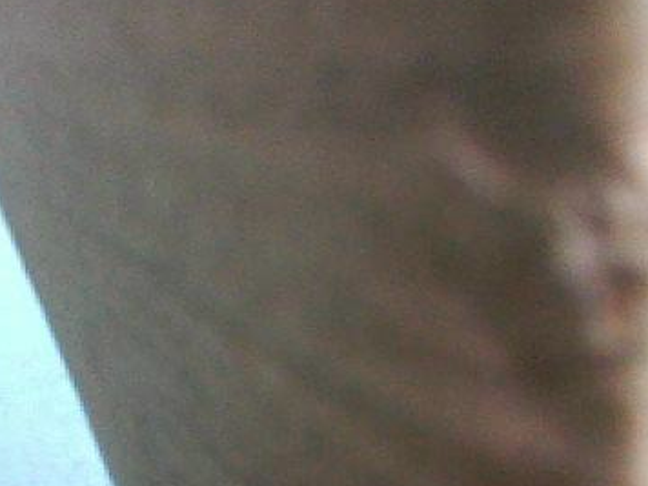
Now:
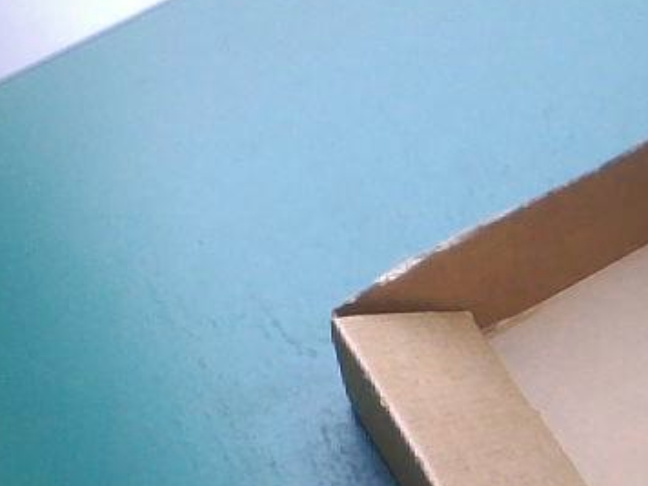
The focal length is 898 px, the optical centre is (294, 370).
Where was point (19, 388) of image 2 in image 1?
out of view
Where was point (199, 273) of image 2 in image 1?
out of view
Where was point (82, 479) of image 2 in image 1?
out of view
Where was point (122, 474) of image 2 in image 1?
out of view
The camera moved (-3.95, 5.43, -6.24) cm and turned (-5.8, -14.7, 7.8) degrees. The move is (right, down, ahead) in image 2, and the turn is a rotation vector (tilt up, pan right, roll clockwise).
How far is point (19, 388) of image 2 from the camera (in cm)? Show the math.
Match in image 1: out of view, so can't triangulate
Depth ≈ 51.9 cm
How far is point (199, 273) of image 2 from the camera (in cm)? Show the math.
Match in image 1: out of view, so can't triangulate
Depth ≈ 53.1 cm
